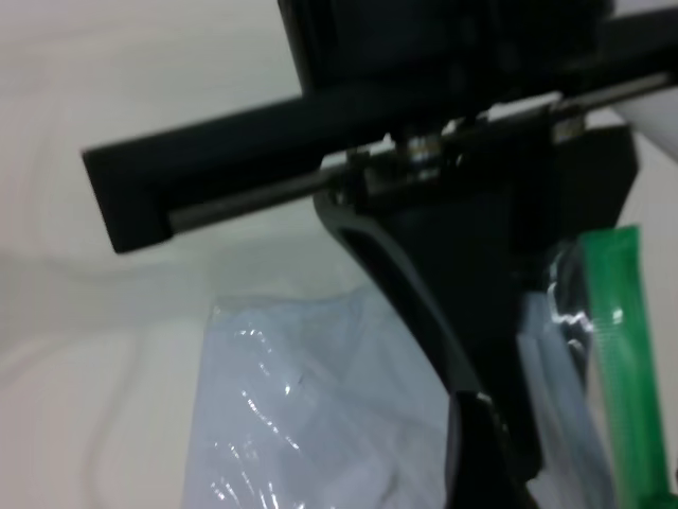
Prompt: Distance of point x=214, y=154 from the lens? I need it in cm.
Response: Estimated at 10.1 cm.

Prompt: Distance of point x=125, y=337 from the lens? I need it in cm.
Response: Estimated at 33.9 cm.

Prompt: Distance of point x=662, y=169 from the lens? I need it in cm.
Response: Estimated at 38.8 cm.

Prompt: Distance of point x=121, y=405 from the lens? I need it in cm.
Response: Estimated at 31.8 cm.

Prompt: Distance of point x=267, y=124 from the lens? I need it in cm.
Response: Estimated at 10.3 cm.

Prompt: Distance of point x=102, y=492 from the lens? I need it in cm.
Response: Estimated at 29.3 cm.

Prompt: How much distance separates the camera from point x=456, y=481? I need it in cm.
Response: It's roughly 9.2 cm from the lens.

